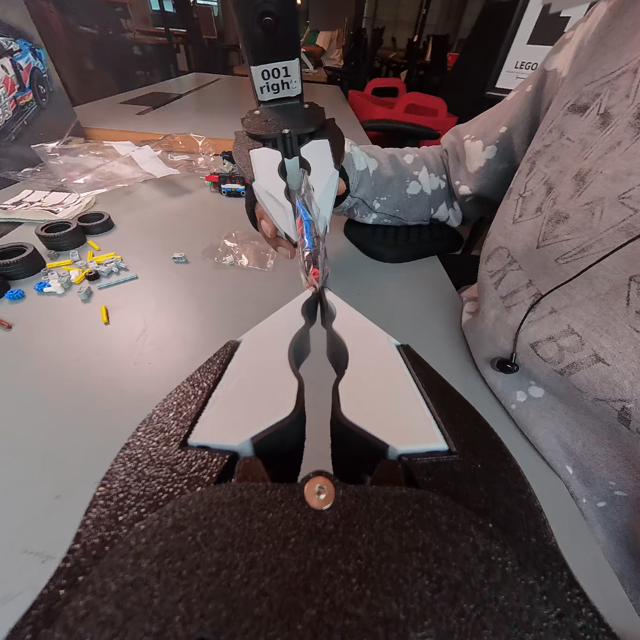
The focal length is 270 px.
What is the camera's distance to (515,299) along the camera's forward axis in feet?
0.778

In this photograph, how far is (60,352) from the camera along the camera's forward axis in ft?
0.774

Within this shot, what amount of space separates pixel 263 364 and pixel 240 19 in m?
0.242

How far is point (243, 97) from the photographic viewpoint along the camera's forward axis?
38.13 inches

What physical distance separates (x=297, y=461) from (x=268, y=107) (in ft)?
0.976

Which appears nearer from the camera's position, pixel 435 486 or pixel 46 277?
pixel 435 486

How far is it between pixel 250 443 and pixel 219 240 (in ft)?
1.166

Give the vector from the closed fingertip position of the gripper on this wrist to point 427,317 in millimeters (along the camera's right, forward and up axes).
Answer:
(120, 148, -12)

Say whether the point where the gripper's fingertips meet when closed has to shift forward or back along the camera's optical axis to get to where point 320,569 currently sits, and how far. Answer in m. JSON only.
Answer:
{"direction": "back", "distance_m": 0.110}

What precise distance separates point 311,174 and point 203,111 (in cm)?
82.0

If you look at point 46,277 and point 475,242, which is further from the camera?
point 475,242

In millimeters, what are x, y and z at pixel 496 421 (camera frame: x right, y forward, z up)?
(146, 222, -84)

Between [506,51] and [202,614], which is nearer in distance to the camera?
[202,614]

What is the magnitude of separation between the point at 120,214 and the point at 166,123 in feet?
1.344

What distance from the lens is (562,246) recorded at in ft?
0.677

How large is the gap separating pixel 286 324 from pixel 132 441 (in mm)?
60

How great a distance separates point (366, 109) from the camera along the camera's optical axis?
936mm

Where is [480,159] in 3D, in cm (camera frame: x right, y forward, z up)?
(18.7, 31.3, 18.7)

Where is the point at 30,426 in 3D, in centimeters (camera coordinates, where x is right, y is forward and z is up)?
(-20.8, 19.3, -7.6)

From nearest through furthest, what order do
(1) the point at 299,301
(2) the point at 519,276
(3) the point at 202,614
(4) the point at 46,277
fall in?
1. (3) the point at 202,614
2. (1) the point at 299,301
3. (2) the point at 519,276
4. (4) the point at 46,277

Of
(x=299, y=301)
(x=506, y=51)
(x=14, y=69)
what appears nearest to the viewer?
(x=299, y=301)

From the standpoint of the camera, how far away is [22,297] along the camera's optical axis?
27.7 centimetres

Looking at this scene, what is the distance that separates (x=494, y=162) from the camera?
307mm

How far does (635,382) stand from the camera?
0.504 ft

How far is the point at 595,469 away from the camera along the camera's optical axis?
0.173 m

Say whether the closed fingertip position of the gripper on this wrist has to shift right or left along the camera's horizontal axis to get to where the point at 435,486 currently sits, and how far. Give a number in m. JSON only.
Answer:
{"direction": "right", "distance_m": 0.024}

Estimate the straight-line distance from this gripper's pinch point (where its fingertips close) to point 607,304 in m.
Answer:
0.184
